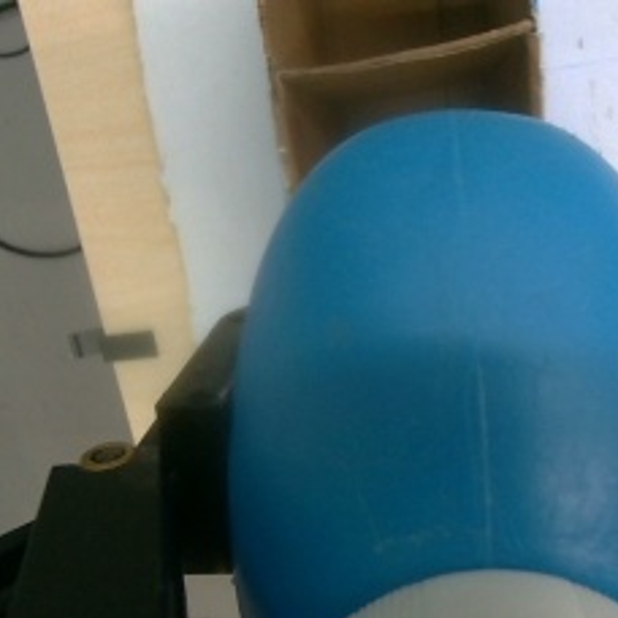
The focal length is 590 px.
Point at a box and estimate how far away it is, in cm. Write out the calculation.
Location: (372, 60)
Opposite edges: (274, 93), (537, 57)
Size in pixels = √((537 - 274)² + (93 - 57)²) = 265 px
Actual size ≈ 9.8 cm
Depth = focal length · actual size / size in pixels = 590 · 9.8 / 265 = 21.8 cm
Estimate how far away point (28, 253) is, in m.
1.110
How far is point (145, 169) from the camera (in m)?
0.415
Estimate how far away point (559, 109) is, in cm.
36.6
